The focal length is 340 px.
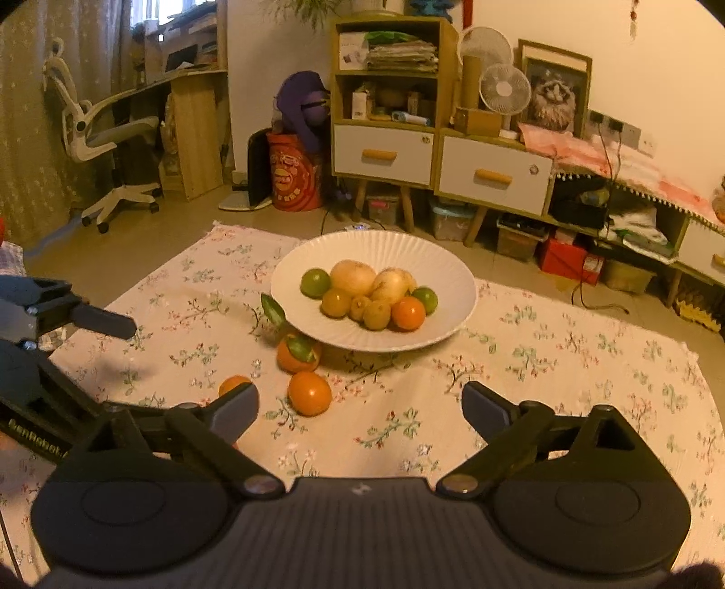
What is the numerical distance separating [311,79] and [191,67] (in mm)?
709

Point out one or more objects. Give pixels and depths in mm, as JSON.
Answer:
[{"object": "office chair", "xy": [113, 135], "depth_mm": 1179}, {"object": "floral cloth", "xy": [566, 362], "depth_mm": 295}, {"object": "white ribbed plate", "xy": [439, 267], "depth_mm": 381}, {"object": "red bag", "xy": [290, 174], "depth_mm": 1315}]

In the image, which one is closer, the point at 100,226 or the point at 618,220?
the point at 618,220

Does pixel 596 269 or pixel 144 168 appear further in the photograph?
pixel 144 168

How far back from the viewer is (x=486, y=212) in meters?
1.085

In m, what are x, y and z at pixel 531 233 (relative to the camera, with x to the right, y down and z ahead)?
(0.583, -0.255, 1.021)

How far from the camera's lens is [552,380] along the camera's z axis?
27.8cm

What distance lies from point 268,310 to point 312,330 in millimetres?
42

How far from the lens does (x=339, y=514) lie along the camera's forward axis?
1.80 inches

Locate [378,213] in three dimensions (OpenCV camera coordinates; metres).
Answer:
(0.071, -0.369, 1.281)

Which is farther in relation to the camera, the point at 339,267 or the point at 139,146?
the point at 139,146

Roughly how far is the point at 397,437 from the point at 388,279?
5.98 inches

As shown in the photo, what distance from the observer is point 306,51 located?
1.185 metres

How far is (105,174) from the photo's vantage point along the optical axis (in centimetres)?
144.7

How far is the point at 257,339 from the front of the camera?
1.078 ft

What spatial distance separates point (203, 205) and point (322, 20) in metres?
1.075

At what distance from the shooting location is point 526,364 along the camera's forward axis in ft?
0.968

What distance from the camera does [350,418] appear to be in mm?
262
